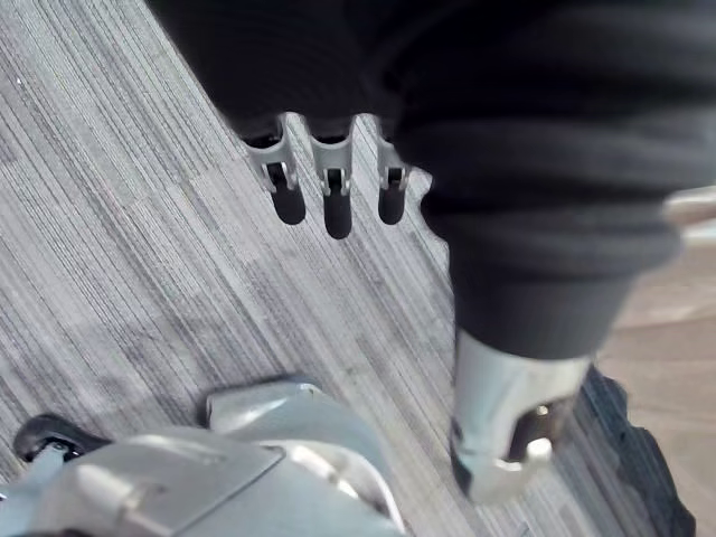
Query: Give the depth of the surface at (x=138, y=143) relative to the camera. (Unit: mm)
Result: around 520 mm
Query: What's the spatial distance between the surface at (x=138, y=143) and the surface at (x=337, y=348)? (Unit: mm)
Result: around 453 mm
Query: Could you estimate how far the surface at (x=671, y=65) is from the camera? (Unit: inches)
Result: around 1.4 in
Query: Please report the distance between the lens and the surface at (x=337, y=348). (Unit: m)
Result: around 0.607 m
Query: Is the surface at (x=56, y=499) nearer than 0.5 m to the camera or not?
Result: yes
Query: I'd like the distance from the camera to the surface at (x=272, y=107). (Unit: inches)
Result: around 3.0 in
